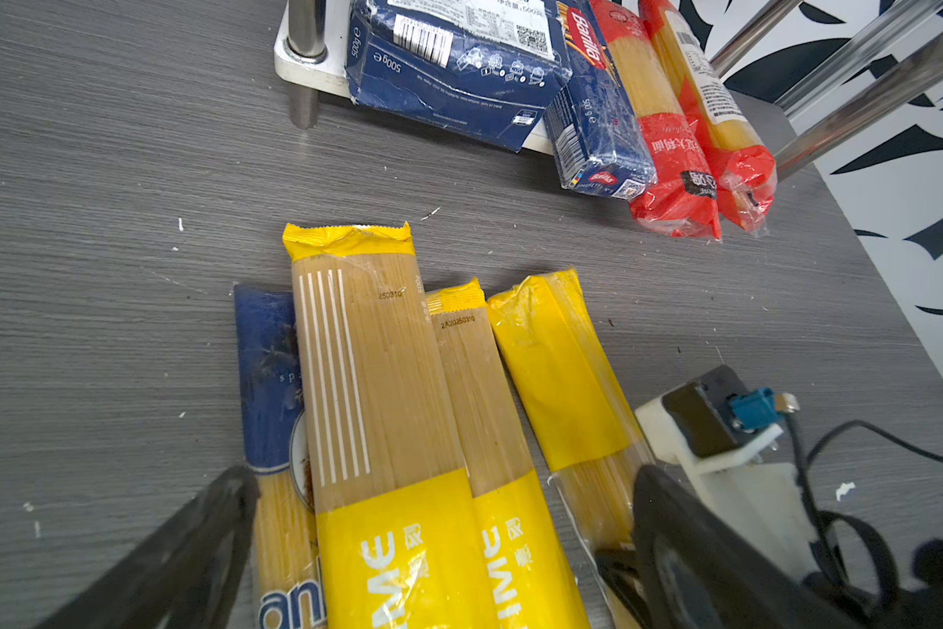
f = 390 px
Left/right direction to push the narrow box at (591,91) to the dark-blue bag at (268,369): left.
Horizontally, the gripper falls on this side of the wide box at (458,24) in the photo: left
Looking at the image, the dark-blue bag at (268,369) is positioned relative to the narrow box at (591,91) in this vertical direction: down.
Considering only the image's vertical axis, the way the dark-blue bag at (268,369) lies from the wide box at (458,24) is down.
